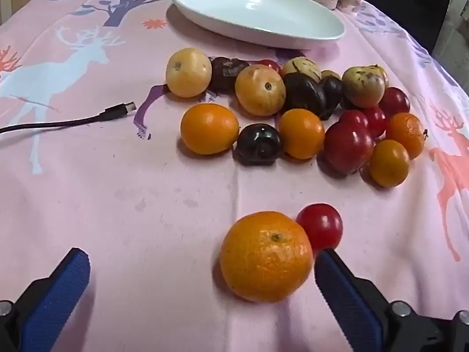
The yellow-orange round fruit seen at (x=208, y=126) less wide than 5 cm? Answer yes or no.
Yes
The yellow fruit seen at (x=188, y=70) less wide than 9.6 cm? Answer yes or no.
Yes
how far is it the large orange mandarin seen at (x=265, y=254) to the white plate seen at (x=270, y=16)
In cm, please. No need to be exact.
Approx. 39 cm
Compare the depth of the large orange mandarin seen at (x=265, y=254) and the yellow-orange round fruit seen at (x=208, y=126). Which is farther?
The yellow-orange round fruit
